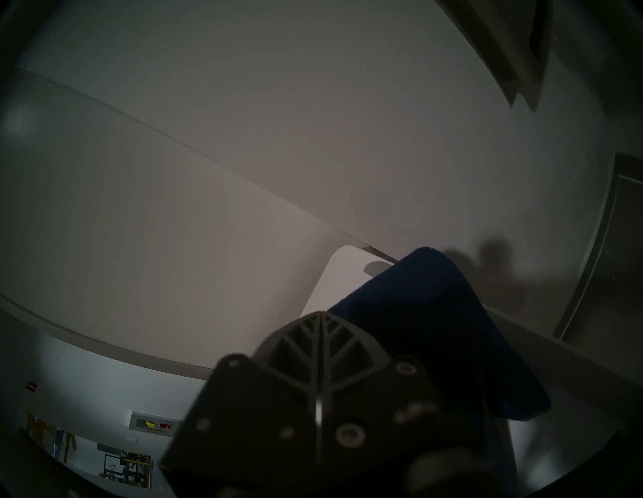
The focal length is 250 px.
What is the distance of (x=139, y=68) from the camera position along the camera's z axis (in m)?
0.144

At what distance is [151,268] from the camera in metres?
0.445

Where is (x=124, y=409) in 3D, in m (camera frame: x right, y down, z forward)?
(-1.917, 1.552, 1.925)

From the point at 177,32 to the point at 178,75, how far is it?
3.6 cm

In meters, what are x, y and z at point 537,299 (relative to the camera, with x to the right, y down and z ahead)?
(0.514, 0.115, 0.505)

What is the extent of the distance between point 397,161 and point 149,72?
240 mm

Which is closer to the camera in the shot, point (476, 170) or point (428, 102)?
point (428, 102)

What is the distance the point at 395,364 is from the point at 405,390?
0.011m

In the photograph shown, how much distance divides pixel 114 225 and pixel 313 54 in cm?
44.2

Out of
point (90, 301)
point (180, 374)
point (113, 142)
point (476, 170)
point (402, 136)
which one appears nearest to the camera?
point (402, 136)

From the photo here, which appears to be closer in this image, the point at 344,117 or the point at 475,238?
the point at 344,117

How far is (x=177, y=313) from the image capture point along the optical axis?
0.489 meters

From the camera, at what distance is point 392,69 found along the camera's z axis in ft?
0.722

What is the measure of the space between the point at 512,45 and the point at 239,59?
31.7 centimetres

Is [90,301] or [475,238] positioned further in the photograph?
[90,301]

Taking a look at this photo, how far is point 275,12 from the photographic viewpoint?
0.545 feet

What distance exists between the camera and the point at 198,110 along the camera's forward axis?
0.173 metres

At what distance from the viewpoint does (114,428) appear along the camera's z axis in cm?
191.4

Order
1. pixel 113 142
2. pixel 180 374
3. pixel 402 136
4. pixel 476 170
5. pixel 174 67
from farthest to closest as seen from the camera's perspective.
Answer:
pixel 180 374 > pixel 113 142 > pixel 476 170 > pixel 402 136 > pixel 174 67

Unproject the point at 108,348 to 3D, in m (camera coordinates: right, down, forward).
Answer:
(-0.452, 0.208, 0.439)

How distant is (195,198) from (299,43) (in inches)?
13.74

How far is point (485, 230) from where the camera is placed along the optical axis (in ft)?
1.184

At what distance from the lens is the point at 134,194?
15.70 inches
